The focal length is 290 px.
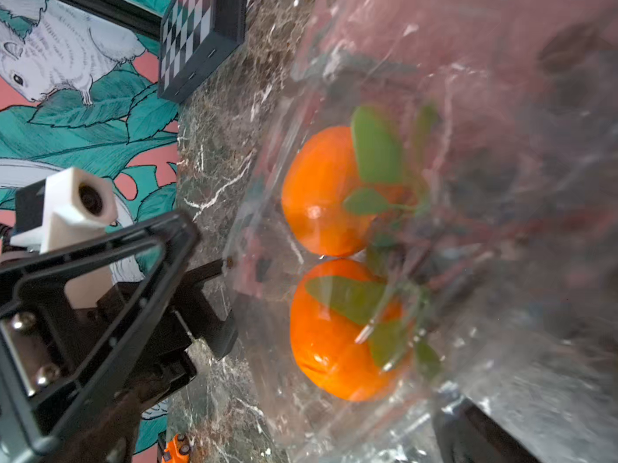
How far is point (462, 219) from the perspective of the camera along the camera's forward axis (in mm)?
148

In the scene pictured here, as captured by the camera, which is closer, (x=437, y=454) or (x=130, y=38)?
(x=437, y=454)

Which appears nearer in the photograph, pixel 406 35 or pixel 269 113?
pixel 406 35

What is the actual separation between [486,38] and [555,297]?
111mm

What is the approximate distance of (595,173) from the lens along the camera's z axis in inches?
4.54

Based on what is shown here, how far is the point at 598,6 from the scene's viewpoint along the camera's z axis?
11.8cm

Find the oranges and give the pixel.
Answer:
[326, 203]

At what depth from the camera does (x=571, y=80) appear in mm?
122

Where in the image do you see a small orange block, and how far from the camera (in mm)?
(175,455), 392 mm

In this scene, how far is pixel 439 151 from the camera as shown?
15.8 centimetres

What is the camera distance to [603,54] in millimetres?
116

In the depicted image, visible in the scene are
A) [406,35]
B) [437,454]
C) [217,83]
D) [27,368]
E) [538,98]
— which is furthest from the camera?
[217,83]

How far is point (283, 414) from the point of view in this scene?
0.802 ft

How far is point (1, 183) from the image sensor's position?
1.320 ft

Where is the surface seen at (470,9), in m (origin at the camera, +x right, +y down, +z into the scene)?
(0.077, -0.100, 0.151)

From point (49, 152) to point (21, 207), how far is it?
0.40 m

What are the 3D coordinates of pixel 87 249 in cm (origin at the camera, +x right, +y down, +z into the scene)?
(-8.5, 0.6, 10.5)

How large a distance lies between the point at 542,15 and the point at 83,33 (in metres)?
0.64

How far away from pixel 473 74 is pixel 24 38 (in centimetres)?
63.3
